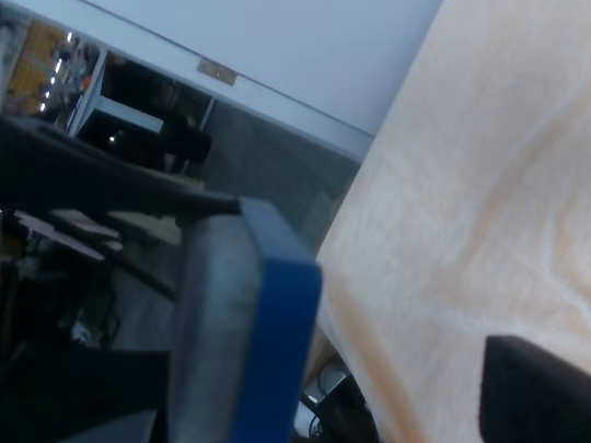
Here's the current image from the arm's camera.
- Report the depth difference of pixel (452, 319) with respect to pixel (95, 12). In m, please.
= -0.318
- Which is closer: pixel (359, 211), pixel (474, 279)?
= pixel (474, 279)
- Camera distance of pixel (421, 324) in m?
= 0.605
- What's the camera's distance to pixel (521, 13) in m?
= 0.628
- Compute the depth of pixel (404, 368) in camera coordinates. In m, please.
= 0.607
